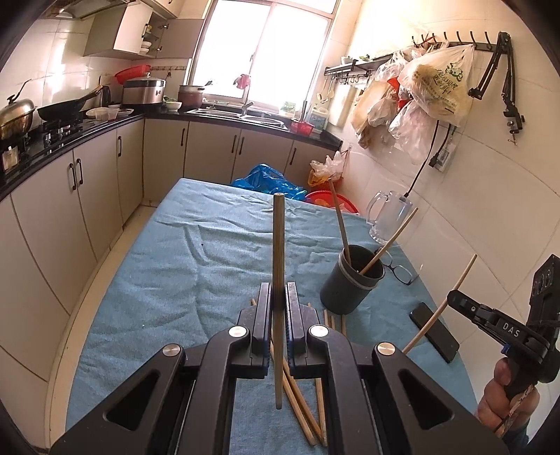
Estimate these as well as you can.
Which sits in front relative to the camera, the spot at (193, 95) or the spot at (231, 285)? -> The spot at (231, 285)
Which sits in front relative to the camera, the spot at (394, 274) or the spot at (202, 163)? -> The spot at (394, 274)
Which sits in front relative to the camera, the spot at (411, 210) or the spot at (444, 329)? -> The spot at (444, 329)
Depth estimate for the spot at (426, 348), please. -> Approximately 0.314 meters
